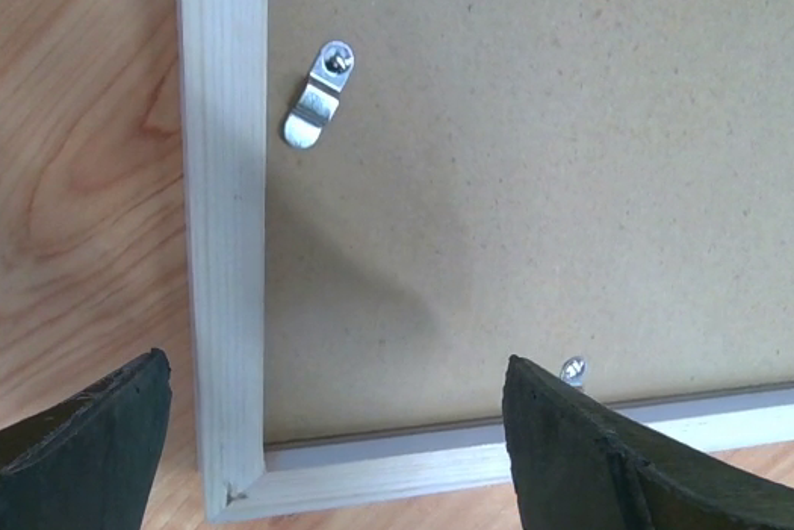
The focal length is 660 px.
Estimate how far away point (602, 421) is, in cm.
10.2
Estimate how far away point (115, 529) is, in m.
0.112
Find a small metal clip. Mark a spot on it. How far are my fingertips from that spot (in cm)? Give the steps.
Where the fingertips would meet: pixel (333, 367), depth ≈ 14.9 cm
Small metal clip: pixel (307, 118), depth ≈ 14.7 cm
Ahead = object depth - fingertip depth = 14.7 - 14.9 = -0.2 cm
Right of the fingertips ≈ -0.6 cm
Down from the fingertips ≈ -5.6 cm
Distance = sqrt(ahead^2 + right^2 + down^2) = sqrt((-0.2)^2 + (-0.6)^2 + (-5.6)^2) = 5.6 cm
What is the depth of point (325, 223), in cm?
16.0
